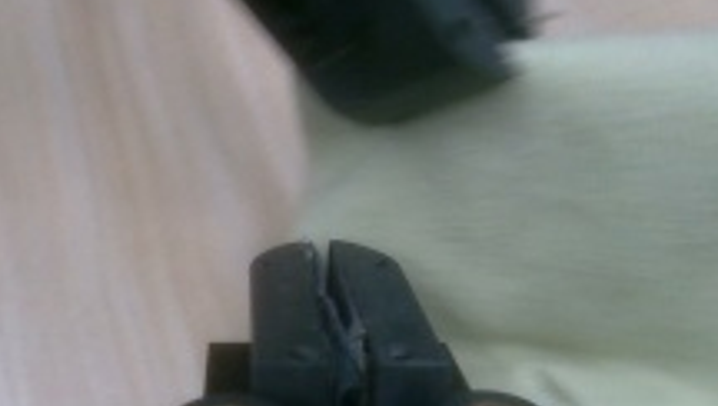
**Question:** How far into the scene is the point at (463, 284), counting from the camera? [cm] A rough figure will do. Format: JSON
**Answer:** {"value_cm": 10}

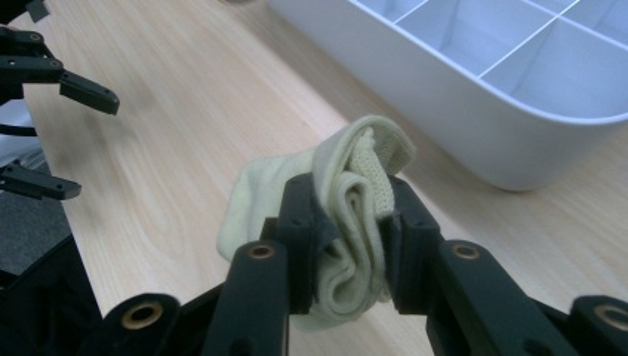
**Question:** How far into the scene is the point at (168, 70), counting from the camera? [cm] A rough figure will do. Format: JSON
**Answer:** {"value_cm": 30}

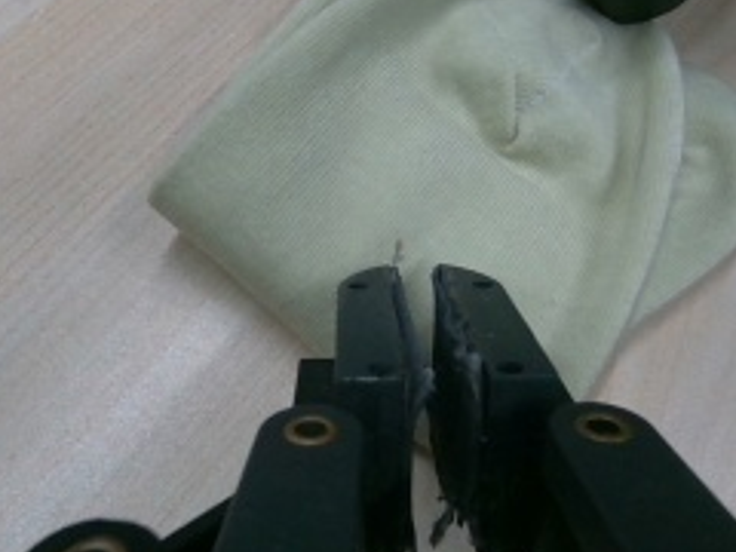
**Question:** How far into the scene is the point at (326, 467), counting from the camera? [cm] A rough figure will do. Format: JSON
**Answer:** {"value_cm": 6}

